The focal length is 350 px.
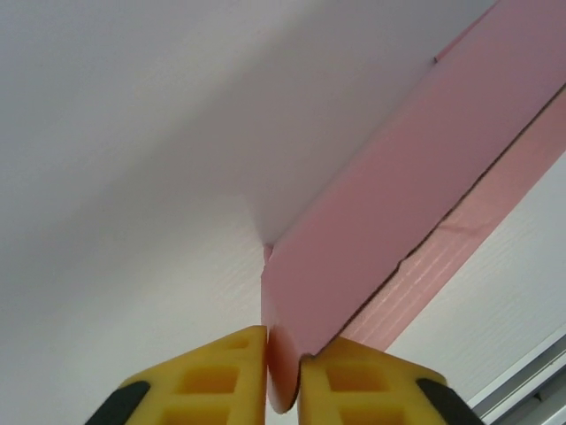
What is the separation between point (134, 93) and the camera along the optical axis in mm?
198

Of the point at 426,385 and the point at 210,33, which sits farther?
the point at 210,33

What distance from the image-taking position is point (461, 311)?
21.0 cm

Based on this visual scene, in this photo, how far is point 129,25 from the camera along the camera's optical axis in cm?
19.7

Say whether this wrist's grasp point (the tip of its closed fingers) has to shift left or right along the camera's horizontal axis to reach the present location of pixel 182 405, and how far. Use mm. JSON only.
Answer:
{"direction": "left", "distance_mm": 18}

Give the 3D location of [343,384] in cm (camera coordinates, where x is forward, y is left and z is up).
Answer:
(7.2, -1.3, -3.6)

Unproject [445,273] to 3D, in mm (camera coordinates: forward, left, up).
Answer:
(209, -100, -37)

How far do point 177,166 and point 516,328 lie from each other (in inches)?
9.01

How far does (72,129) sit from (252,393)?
19.5cm

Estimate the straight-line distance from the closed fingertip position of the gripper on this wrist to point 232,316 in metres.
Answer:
0.12

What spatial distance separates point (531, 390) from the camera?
21.8 cm

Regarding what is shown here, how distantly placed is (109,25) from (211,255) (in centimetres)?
14.4

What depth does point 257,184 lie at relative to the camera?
20.3cm

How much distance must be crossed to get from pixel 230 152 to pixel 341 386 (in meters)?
0.15

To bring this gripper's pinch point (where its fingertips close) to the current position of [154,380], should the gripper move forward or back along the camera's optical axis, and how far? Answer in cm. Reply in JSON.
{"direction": "back", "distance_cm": 2.9}

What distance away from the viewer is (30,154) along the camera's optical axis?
0.646ft

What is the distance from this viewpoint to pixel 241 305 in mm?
205

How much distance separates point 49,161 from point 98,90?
50mm

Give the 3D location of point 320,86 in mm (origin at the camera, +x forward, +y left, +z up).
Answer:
(202, -24, 74)

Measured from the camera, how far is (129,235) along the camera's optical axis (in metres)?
0.20

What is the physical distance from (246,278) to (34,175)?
0.14m

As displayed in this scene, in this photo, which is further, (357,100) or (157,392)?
(357,100)

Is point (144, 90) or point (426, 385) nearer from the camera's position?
point (426, 385)

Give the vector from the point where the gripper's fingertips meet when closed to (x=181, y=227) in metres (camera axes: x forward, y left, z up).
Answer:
(0.109, 0.059, 0.026)

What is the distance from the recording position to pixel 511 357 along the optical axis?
0.21 m
